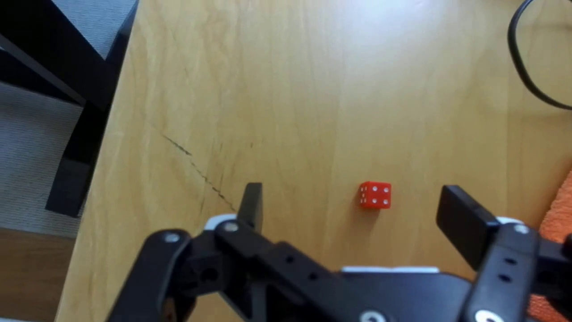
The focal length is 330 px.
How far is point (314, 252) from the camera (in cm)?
20.4
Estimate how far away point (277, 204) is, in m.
0.207
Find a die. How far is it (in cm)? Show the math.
Location: (375, 194)
Endpoints: (359, 195), (390, 195)
Apparent span = 390 − 359 = 31 px
Actual span ≈ 1.9 cm
Depth = focal length × actual span / apparent span = 330 × 1.9 / 31 = 20.2 cm
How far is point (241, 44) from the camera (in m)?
0.224
